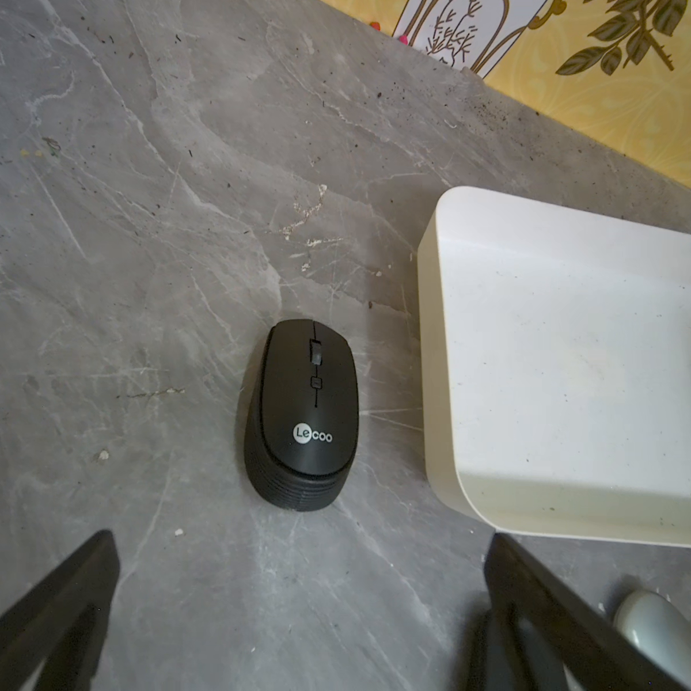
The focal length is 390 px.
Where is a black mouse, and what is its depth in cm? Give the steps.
Pixel: (302, 416)
Edge pixels: (289, 508), (320, 323)
Apparent span = √((320 − 289)² + (508 − 323)²) = 188 px
Physical span ≈ 9.8 cm
Depth = focal length × physical span ÷ apparent span = 390 × 9.8 ÷ 188 = 20.3 cm
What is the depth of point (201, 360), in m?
0.218
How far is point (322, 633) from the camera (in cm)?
19.0
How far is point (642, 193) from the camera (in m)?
0.471
